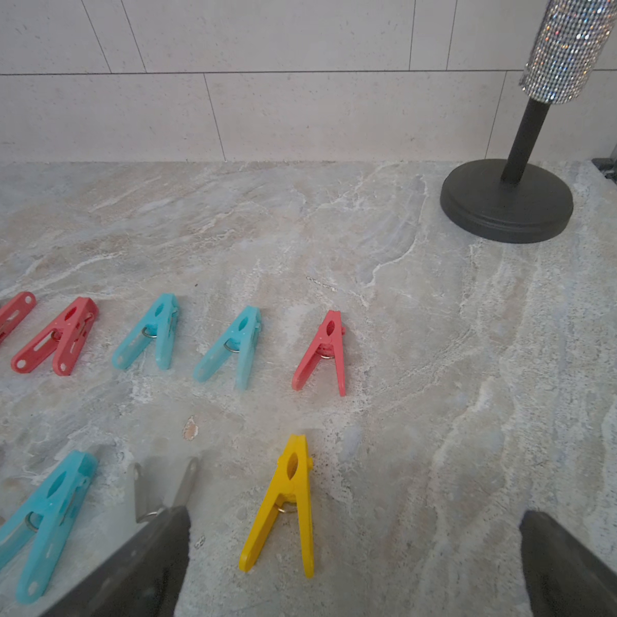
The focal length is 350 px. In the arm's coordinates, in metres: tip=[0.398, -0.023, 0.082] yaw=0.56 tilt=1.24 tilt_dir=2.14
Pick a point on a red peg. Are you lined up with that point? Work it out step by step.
Red peg: pixel (60, 337)
Where the gripper would land if lowered straight down: (359, 578)
Offset right in the image ≈ -0.188 m
Offset up in the image ≈ 0.114 m
Image right, in the arm's axes = (cos(yaw), sin(yaw)) = (cos(0.56), sin(0.56)) = (0.847, 0.531)
Image up, in the arm's axes = (-sin(yaw), cos(yaw)) = (-0.531, 0.847)
Move = offset right * image right + offset up * image up = -0.188 * (0.847, 0.531) + 0.114 * (-0.531, 0.847) = (-0.220, -0.003) m
Goal = tip + move = (0.398, -0.023) + (-0.220, -0.003) = (0.178, -0.026) m
Length of the move = sqrt((-0.220)^2 + (-0.003)^2) = 0.220 m
Lined up (within 0.02 m)? 0.220 >= 0.02, so no
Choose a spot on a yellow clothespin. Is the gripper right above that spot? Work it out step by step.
Yellow clothespin: pixel (290, 481)
Where the gripper would land if lowered straight down: (359, 578)
Offset right in the image ≈ -0.031 m
Offset up in the image ≈ 0.033 m
Image right, in the arm's axes = (cos(yaw), sin(yaw)) = (cos(0.56), sin(0.56)) = (0.847, 0.531)
Image up, in the arm's axes = (-sin(yaw), cos(yaw)) = (-0.531, 0.847)
Move = offset right * image right + offset up * image up = -0.031 * (0.847, 0.531) + 0.033 * (-0.531, 0.847) = (-0.044, 0.011) m
Goal = tip + move = (0.398, -0.023) + (-0.044, 0.011) = (0.354, -0.012) m
Length of the move = sqrt((-0.044)^2 + 0.011^2) = 0.045 m
Lined up (within 0.02 m)? 0.045 >= 0.02, so no
